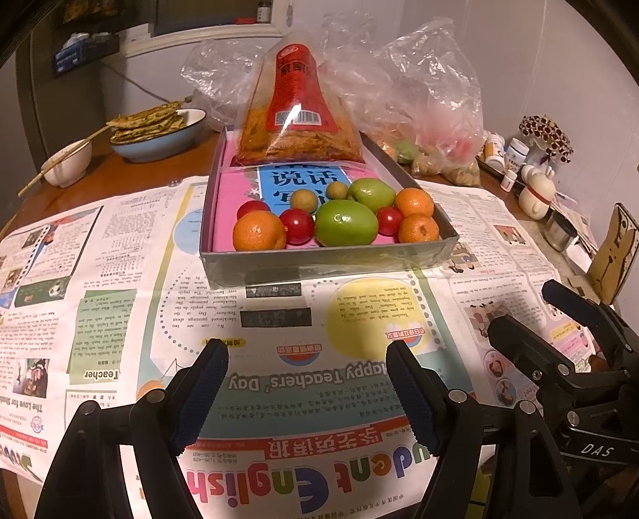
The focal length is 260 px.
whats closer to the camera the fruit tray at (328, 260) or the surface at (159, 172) The fruit tray at (328, 260), it seems.
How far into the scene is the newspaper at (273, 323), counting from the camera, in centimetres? 18.1 cm or so.
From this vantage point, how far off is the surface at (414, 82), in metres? It's about 0.297 m away.
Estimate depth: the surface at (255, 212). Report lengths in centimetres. About 18.7 cm.
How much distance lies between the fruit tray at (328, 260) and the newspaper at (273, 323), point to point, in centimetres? roughly 6.2 cm
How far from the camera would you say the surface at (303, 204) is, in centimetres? The surface at (303, 204) sits about 24.6 cm away.
